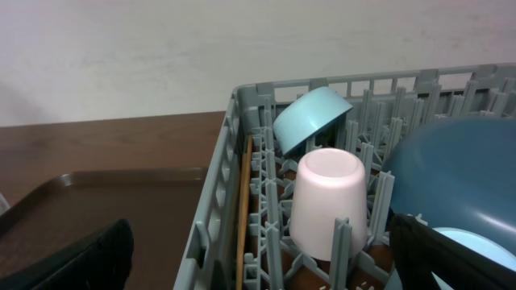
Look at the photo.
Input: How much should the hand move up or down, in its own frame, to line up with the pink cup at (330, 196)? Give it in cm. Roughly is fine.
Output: The up/down move of the end effector in its own frame that lines it up with the pink cup at (330, 196) is 6 centimetres down.
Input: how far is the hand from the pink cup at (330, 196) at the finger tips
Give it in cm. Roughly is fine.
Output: 13 centimetres.
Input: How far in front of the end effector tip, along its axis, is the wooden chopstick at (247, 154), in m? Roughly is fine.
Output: 0.30 metres.
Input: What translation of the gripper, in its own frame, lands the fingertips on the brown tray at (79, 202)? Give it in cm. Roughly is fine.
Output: You'd move 26 centimetres left, 17 centimetres down and 24 centimetres forward.
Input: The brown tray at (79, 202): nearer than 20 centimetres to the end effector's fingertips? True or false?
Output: False.
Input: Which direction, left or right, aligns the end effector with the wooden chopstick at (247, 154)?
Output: Left.
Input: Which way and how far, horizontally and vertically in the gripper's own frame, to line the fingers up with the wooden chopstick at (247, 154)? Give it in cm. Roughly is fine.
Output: 1 centimetre left / 11 centimetres down.
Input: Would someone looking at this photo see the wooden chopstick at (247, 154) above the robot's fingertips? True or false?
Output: True.
